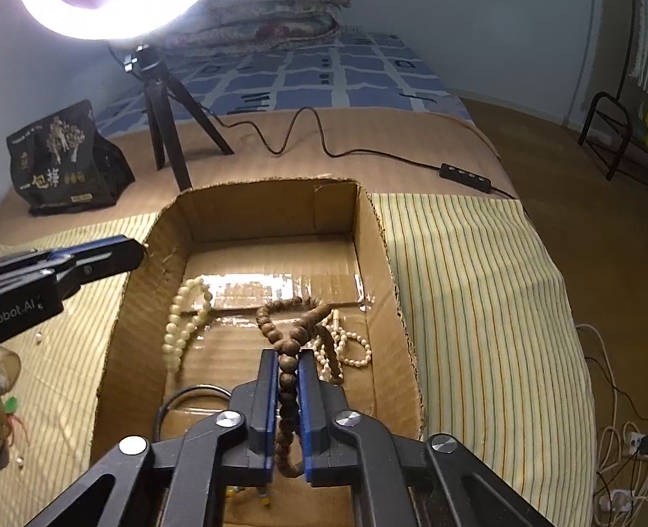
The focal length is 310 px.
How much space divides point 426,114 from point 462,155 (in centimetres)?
13.5

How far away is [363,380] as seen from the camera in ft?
0.665

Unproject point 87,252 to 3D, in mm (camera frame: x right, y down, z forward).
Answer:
(-120, -7, 125)

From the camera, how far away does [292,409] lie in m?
0.103

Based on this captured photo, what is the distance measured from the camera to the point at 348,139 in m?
0.413

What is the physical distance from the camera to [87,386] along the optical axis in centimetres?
19.3

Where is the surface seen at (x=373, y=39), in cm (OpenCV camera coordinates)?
(23.2, -91.3, 101.5)

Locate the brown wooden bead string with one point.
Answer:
(289, 327)

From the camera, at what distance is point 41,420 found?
16.5 centimetres

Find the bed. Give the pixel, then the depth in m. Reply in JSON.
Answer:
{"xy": [512, 346], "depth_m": 0.215}

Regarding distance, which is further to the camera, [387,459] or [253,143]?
[253,143]

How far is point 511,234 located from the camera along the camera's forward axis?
0.946 ft

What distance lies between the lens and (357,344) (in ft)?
0.720

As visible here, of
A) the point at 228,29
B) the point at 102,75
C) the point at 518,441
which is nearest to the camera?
the point at 518,441

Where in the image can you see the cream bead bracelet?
(183, 319)

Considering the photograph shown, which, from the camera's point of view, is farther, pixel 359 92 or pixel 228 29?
pixel 228 29

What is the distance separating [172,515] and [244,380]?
168 mm

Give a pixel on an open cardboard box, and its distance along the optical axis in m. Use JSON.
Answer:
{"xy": [383, 268], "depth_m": 0.200}

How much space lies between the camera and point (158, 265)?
0.730 feet

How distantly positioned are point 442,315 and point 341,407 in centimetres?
17.3

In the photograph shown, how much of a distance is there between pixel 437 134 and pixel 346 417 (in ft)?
1.512
